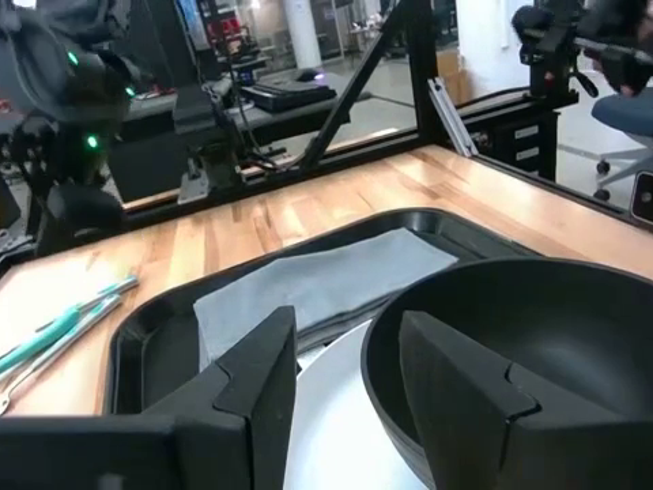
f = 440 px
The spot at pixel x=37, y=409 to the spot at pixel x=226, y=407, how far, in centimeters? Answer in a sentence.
The distance separating the spot at pixel x=37, y=409 and the spot at pixel x=226, y=407 is roughly 38.8 cm.
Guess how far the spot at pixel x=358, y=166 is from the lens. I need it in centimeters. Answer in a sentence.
In this image, the depth of the spot at pixel x=358, y=166 is roughly 73.6 cm.
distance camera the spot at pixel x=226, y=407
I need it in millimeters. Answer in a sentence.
From where the picture was taken, the spot at pixel x=226, y=407 is about 59 mm away.
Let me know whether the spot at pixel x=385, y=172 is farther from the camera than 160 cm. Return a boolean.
False
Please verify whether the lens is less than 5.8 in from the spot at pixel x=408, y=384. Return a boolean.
True
